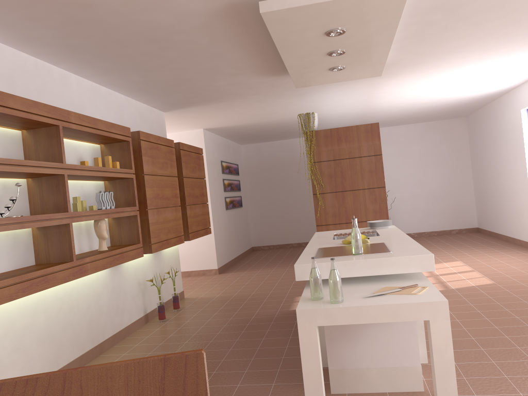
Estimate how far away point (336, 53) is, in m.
3.76
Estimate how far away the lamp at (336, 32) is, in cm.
329.2
